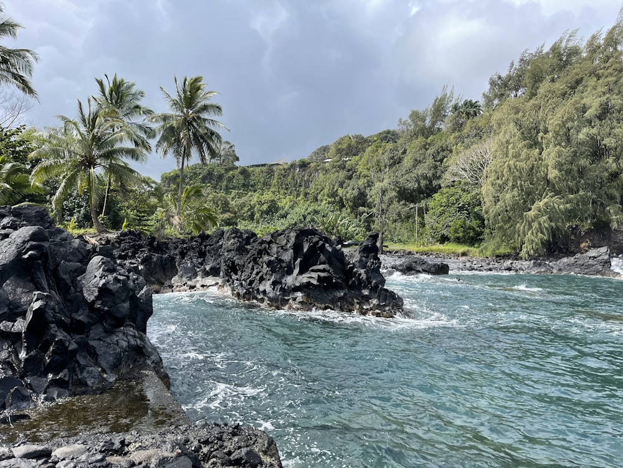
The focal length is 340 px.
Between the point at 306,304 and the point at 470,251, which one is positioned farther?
the point at 470,251

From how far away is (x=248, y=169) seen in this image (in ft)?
261

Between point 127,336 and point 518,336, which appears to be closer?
point 127,336

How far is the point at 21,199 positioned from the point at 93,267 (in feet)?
76.5

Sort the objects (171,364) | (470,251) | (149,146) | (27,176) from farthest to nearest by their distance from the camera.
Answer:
(470,251) → (149,146) → (27,176) → (171,364)

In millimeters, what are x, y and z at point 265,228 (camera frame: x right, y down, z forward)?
(-6543, -747, 48250)

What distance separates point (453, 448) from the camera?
4.90 meters

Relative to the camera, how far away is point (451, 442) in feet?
16.6

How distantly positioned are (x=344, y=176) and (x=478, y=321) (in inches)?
2079

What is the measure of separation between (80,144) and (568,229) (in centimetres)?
4081

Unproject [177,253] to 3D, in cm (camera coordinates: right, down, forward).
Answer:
(-903, 128, 2302)

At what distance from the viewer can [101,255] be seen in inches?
329

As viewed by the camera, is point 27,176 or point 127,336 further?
point 27,176

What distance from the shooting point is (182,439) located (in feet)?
11.4

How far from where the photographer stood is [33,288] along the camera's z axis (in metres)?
5.82

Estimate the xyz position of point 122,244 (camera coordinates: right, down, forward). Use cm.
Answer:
(-1191, 65, 2156)

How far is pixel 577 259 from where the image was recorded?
27703 millimetres

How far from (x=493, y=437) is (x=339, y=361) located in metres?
3.80

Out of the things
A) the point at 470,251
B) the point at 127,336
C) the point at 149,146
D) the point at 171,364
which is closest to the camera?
the point at 127,336

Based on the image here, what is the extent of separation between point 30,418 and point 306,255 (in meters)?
11.9

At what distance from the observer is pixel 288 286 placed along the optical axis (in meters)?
14.9

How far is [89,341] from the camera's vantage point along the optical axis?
6.16 m

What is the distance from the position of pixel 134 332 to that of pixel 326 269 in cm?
906
